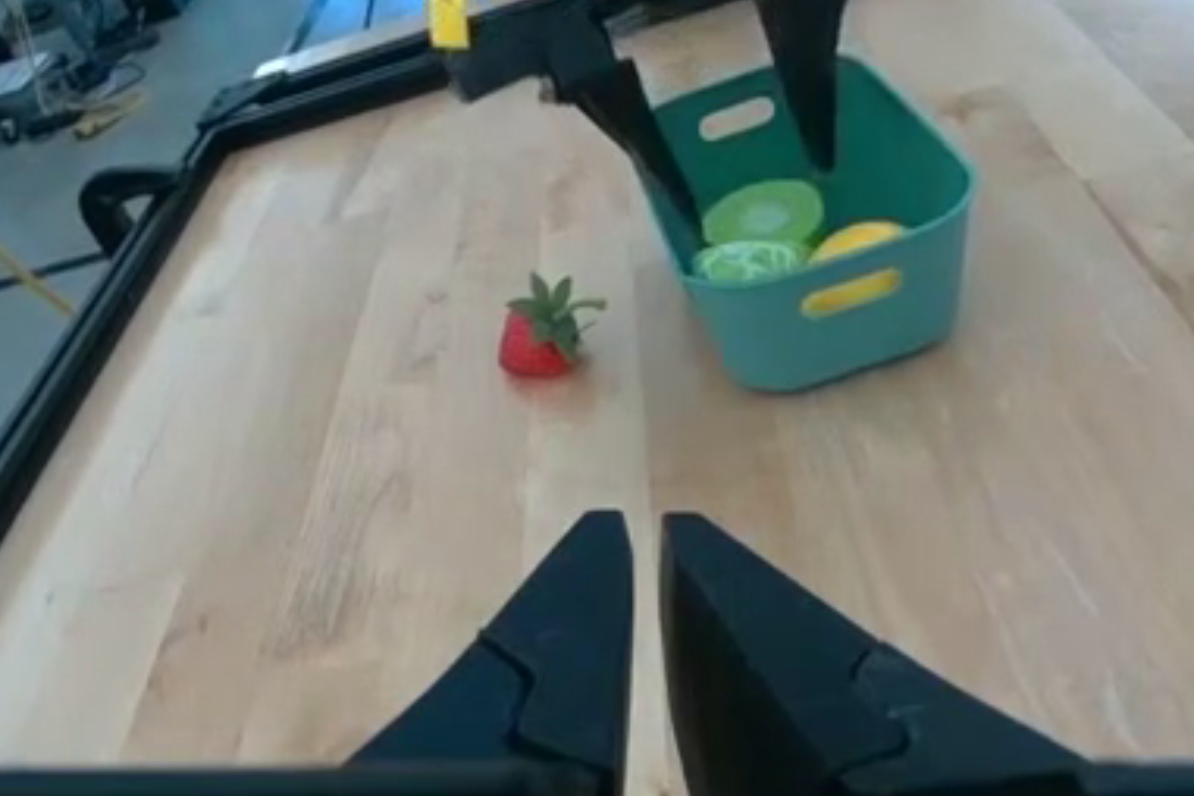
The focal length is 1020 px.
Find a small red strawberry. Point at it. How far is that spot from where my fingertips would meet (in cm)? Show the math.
Where the fingertips would meet: at (650, 567), depth ~ 11.0 cm
Small red strawberry: at (543, 333), depth ~ 40.6 cm
Ahead = object depth - fingertip depth = 40.6 - 11.0 = 29.6 cm
Right of the fingertips ~ -1.5 cm
Down from the fingertips ~ -4.2 cm
Total distance = sqrt(ahead**2 + right**2 + down**2) = sqrt(29.6**2 + (-1.5)**2 + (-4.2)**2) = 29.9 cm
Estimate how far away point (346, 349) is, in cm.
49.0
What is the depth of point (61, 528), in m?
0.453
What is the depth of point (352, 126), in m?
0.703
